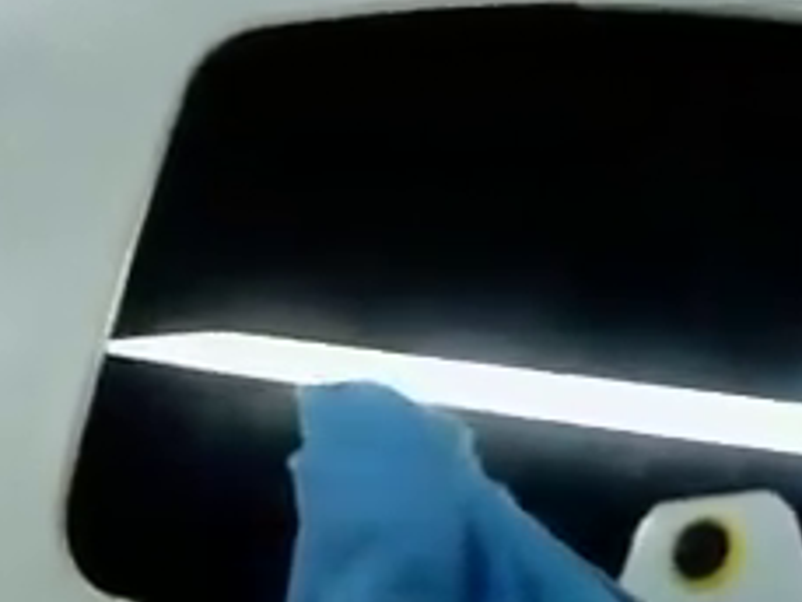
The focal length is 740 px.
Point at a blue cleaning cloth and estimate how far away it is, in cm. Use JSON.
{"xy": [432, 589], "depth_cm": 10.3}
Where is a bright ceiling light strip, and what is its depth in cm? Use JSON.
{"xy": [555, 397], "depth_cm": 13.4}
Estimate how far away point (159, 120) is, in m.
0.210
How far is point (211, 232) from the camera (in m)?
0.182
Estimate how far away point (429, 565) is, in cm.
10.5
